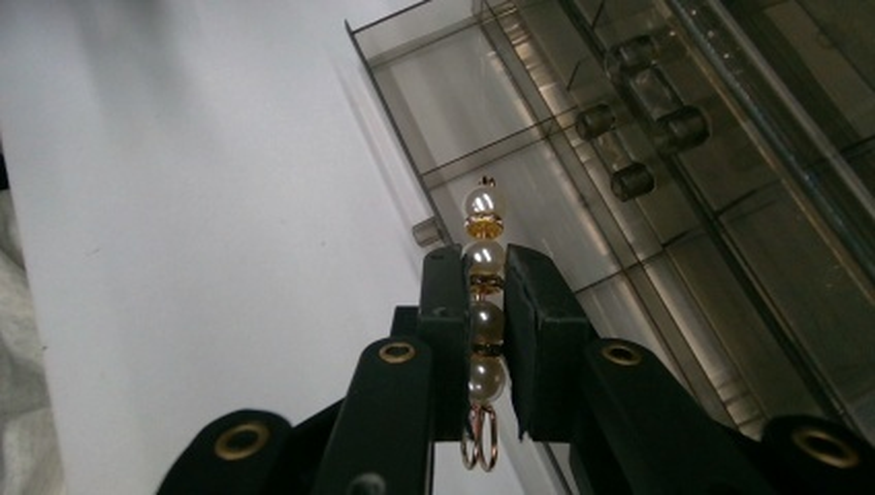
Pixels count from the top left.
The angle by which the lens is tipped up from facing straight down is 16°.
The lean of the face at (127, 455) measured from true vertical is 90°.
